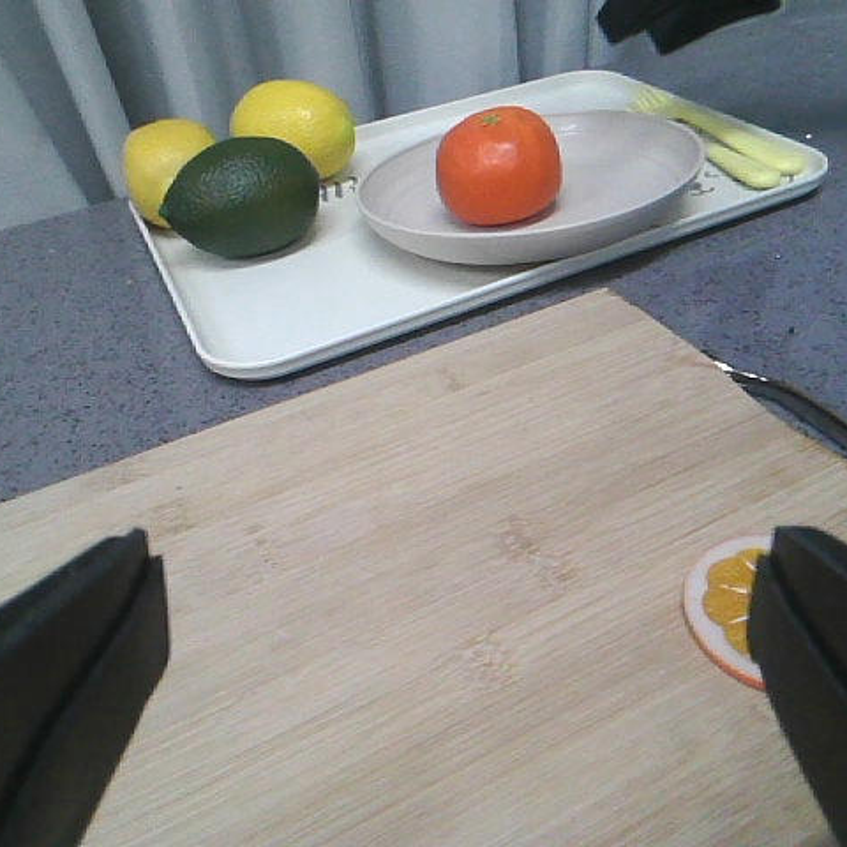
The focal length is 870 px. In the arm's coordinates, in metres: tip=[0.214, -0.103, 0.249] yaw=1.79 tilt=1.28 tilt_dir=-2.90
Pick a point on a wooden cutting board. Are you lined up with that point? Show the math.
Wooden cutting board: at (429, 556)
Where the gripper would land, going straight down: below the image
Gap right in the image ≈ -0.012 m
Gap up in the image ≈ 0.124 m
Image right, in the arm's axes = (cos(yaw), sin(yaw)) = (cos(1.79), sin(1.79)) = (-0.217, 0.976)
Image up, in the arm's axes = (-sin(yaw), cos(yaw)) = (-0.976, -0.217)
Move = gap right × image right + gap up × image up = -0.012 × (-0.217, 0.976) + 0.124 × (-0.976, -0.217) = (-0.118, -0.039) m
Goal = tip + move = (0.214, -0.103) + (-0.118, -0.039) = (0.096, -0.142) m
Length of the move = √((-0.118)² + (-0.039)²) = 0.124 m
Lined up (within 0.02 m)? 0.124 ≥ 0.02, so no
